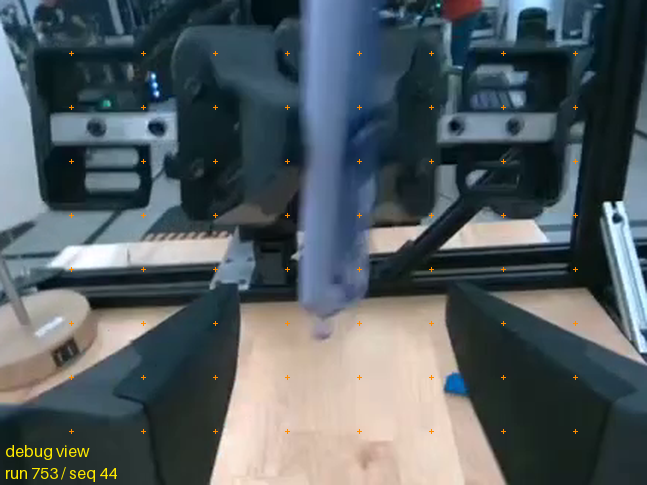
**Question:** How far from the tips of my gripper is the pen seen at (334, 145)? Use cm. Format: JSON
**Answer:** {"answer_cm": 4.1}

